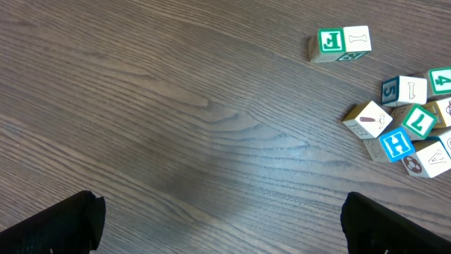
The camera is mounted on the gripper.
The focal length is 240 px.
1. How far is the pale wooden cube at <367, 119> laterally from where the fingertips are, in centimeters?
17.0 to the right
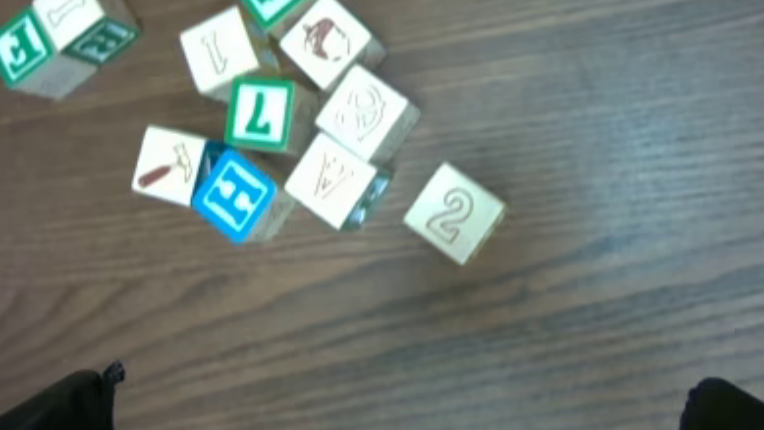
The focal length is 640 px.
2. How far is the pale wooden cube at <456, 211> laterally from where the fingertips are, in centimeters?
1.6 to the right
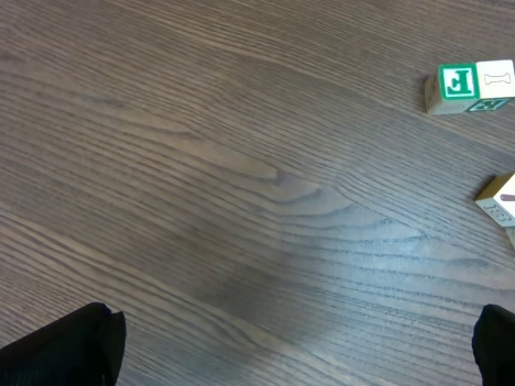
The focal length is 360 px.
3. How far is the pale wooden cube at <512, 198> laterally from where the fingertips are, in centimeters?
17.0 to the right
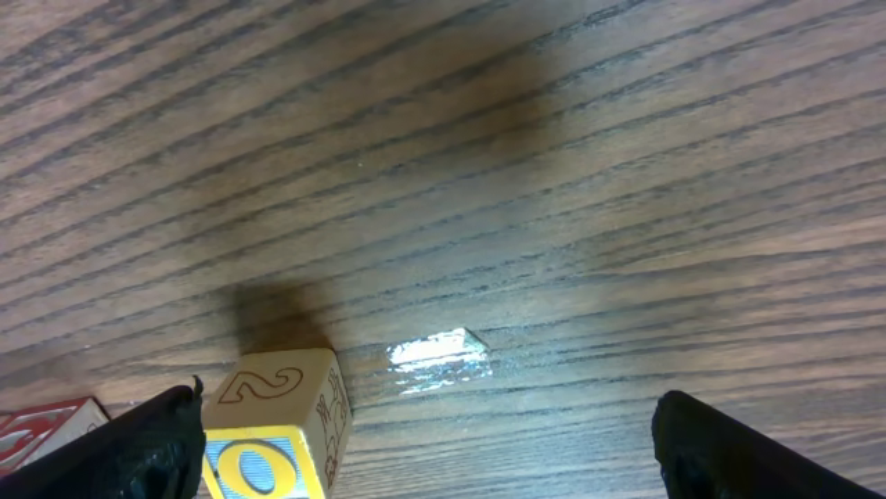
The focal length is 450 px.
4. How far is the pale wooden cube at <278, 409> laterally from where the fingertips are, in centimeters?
3.9 to the left
